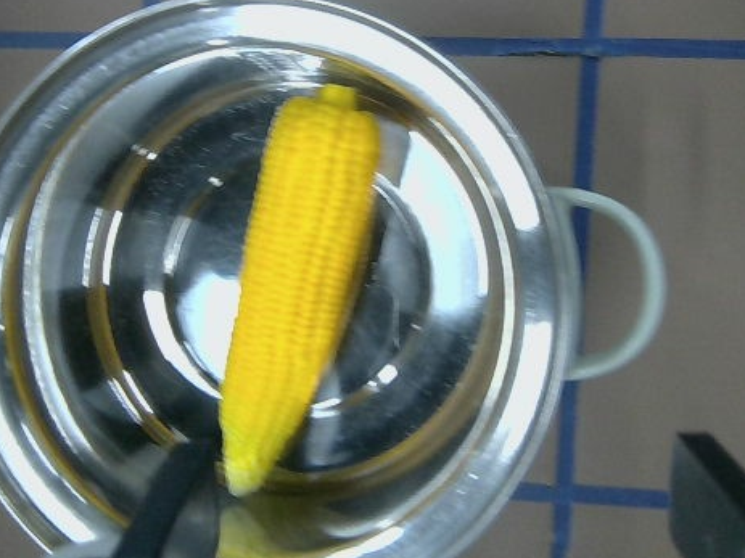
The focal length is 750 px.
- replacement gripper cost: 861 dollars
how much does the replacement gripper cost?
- the replacement gripper costs 861 dollars.
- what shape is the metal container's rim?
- the rim of the metal container is round.
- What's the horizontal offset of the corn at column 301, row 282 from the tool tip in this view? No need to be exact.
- 47 millimetres to the left.
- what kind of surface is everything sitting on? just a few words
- a tan surface with blue grid lines
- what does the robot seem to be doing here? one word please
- grasping
